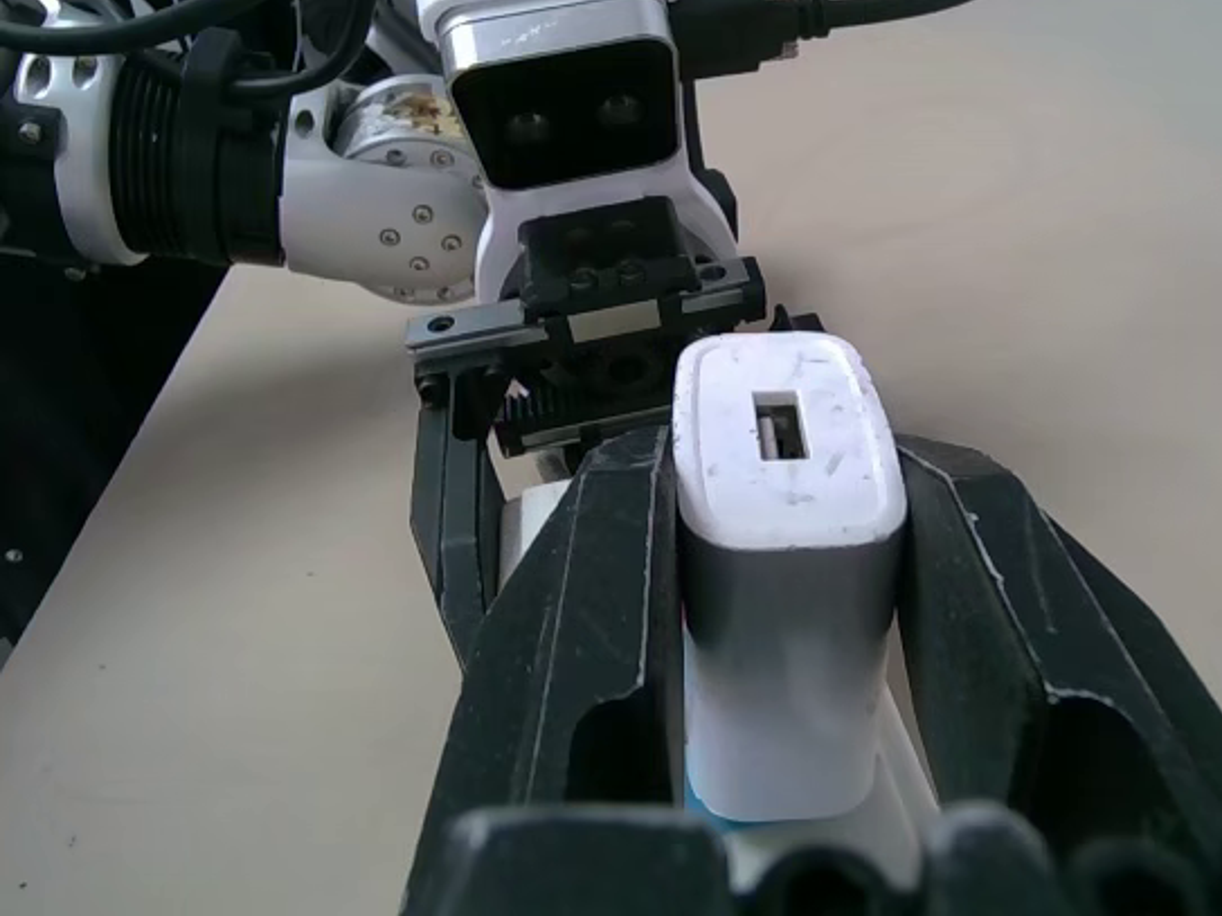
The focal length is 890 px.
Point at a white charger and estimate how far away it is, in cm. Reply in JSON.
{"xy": [788, 467], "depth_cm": 8.6}
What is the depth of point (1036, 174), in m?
0.372
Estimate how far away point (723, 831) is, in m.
0.107
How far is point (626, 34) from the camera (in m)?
0.148
